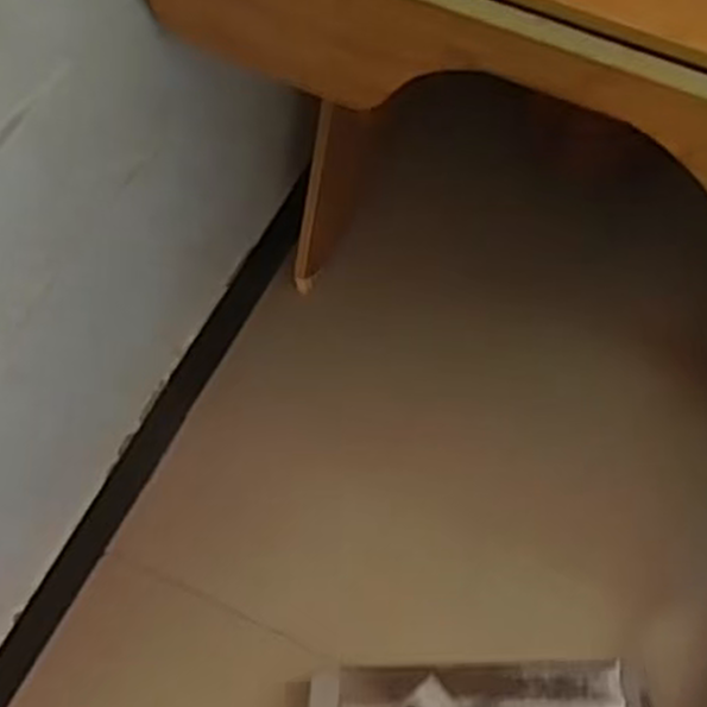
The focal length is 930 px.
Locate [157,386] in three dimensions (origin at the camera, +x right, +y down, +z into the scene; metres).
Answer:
(-0.248, 0.044, 1.242)

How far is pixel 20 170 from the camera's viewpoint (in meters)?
0.85

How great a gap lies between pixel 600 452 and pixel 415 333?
0.34 m

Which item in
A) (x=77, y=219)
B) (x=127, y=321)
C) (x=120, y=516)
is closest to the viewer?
(x=77, y=219)

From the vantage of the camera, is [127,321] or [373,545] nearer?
[127,321]

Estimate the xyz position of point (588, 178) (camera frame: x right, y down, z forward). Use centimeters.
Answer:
(35.6, -26.3, 136.9)

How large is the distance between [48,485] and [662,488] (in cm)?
84.7

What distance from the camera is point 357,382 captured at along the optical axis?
1.44 metres

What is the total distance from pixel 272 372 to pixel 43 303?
1.633 ft

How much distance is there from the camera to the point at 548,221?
55.06 inches

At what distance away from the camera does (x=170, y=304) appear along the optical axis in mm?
1195

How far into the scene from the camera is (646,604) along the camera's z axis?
52.05 inches

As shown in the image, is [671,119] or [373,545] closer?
[671,119]

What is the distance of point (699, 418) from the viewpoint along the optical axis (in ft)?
4.41

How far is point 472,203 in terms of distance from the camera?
1.41 meters

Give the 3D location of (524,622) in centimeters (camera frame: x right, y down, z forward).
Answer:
(25.7, 40.1, 135.7)

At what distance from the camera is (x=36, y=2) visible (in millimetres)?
790

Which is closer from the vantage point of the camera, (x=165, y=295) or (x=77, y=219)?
(x=77, y=219)

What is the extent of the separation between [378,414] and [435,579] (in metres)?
0.27

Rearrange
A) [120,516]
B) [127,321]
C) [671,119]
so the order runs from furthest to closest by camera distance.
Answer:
[120,516]
[127,321]
[671,119]

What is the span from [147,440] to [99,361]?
203 mm

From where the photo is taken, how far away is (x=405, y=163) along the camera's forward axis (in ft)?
4.57

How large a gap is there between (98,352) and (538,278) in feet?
2.19
